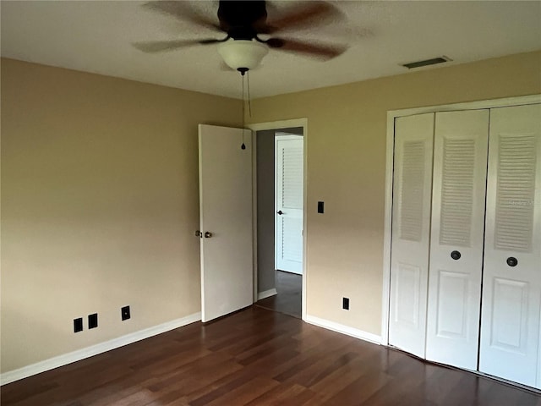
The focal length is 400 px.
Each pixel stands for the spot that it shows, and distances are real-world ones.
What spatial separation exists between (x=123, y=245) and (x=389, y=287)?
228 cm

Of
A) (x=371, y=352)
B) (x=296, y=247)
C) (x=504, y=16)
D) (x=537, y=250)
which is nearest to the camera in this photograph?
(x=504, y=16)

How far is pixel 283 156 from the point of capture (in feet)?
19.4

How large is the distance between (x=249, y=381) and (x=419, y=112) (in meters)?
2.40

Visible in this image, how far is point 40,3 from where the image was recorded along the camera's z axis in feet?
6.11

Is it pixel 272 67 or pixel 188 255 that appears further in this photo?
pixel 188 255

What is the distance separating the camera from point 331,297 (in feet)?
12.4

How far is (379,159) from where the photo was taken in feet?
11.1

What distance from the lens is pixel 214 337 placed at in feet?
11.9

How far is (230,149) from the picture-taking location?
4051 mm

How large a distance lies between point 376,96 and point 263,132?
1520mm

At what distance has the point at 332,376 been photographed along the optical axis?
2.92m

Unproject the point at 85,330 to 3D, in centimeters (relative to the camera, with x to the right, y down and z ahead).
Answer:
(-149, 102, 322)

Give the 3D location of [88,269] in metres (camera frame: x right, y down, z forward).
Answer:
(-1.46, 0.53, 3.20)

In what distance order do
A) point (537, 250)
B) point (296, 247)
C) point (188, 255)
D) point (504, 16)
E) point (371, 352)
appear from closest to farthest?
point (504, 16), point (537, 250), point (371, 352), point (188, 255), point (296, 247)

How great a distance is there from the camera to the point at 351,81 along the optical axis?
348cm

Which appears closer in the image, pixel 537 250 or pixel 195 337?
pixel 537 250

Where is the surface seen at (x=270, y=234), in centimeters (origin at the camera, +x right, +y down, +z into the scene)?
(-1, 38, 477)

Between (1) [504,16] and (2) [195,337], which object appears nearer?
(1) [504,16]

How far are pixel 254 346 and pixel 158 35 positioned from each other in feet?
8.26

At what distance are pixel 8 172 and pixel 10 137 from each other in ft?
0.80

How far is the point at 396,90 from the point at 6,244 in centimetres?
314

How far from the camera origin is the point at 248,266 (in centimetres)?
434
